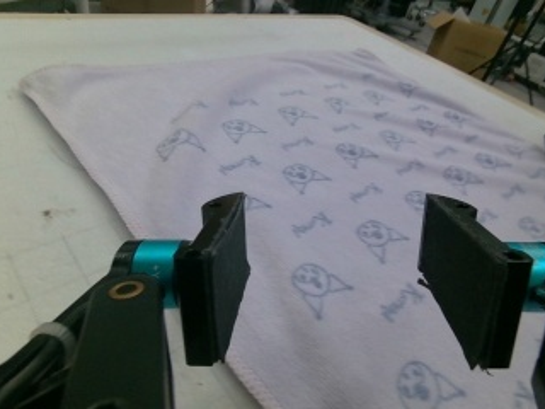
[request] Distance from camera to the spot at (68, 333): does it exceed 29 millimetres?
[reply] Yep.
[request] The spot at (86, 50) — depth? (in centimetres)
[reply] 30.6 centimetres.
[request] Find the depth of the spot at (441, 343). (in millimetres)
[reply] 155 millimetres.
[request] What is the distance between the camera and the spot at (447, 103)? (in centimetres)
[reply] 38.2 centimetres.
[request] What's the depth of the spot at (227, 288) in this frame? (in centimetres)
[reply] 7.9 centimetres.
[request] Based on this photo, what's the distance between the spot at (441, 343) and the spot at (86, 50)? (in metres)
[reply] 0.327 metres.
